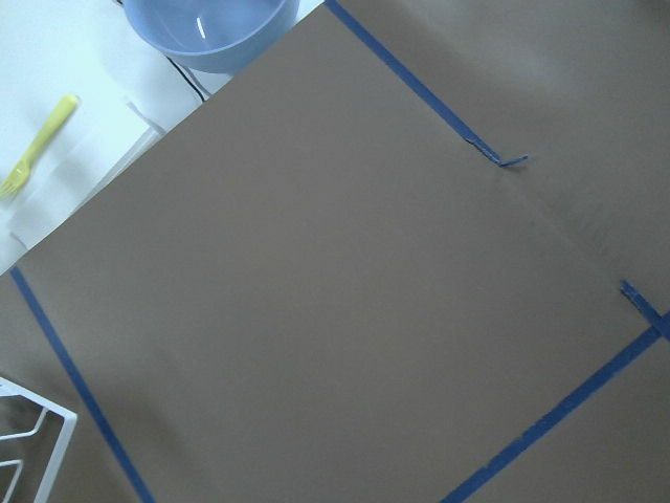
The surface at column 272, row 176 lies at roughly 0.435 m from the camera.
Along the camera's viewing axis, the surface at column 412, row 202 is 0.407 m out.
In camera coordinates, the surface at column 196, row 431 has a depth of 0.402 m.
